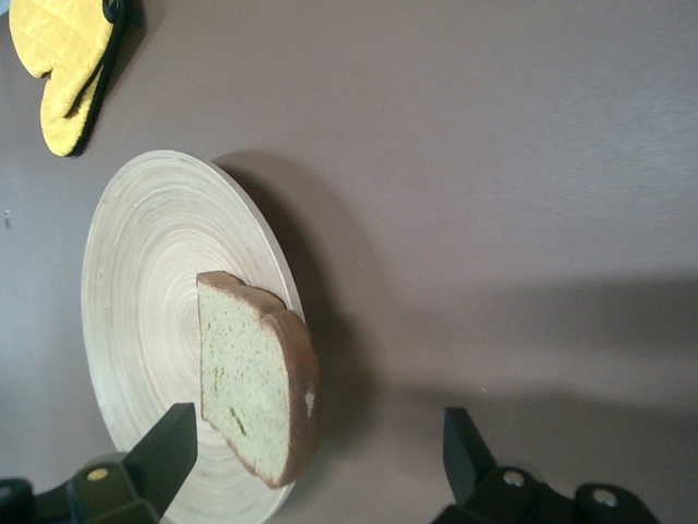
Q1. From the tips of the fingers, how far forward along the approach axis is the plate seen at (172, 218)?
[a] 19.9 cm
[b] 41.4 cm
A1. [a]

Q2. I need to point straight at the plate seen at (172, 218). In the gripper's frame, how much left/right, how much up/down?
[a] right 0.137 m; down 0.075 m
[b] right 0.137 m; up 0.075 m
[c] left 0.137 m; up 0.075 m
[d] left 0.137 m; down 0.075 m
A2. [c]

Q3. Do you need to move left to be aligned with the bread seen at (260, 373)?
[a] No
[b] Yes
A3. [b]

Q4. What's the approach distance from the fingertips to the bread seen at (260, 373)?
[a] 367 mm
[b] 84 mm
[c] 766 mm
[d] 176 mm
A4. [b]

